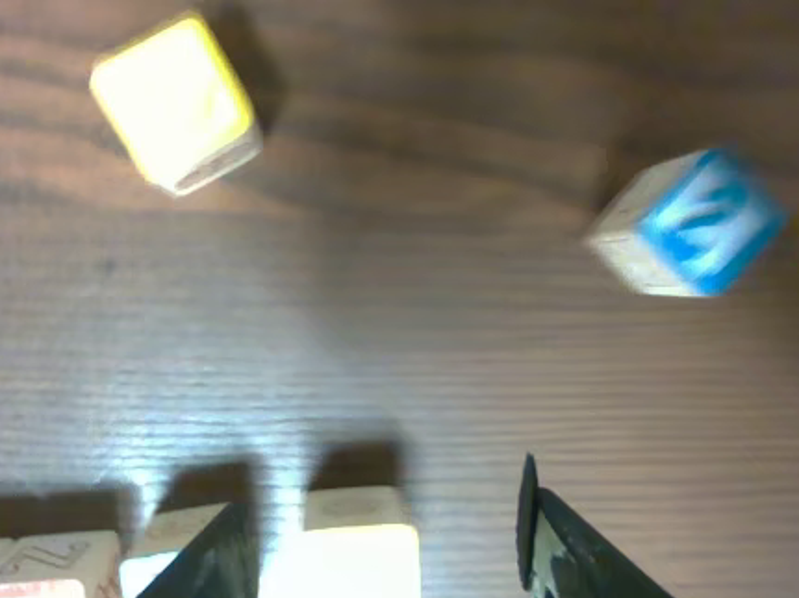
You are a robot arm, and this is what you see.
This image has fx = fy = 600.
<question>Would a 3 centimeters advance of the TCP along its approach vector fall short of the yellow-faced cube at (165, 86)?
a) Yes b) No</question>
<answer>a</answer>
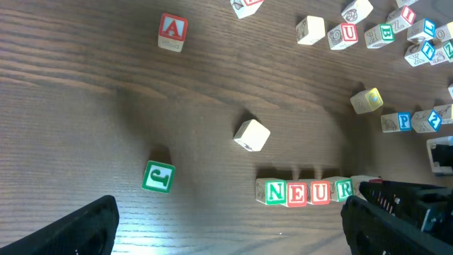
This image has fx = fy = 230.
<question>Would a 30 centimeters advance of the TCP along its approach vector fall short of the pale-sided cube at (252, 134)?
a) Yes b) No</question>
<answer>b</answer>
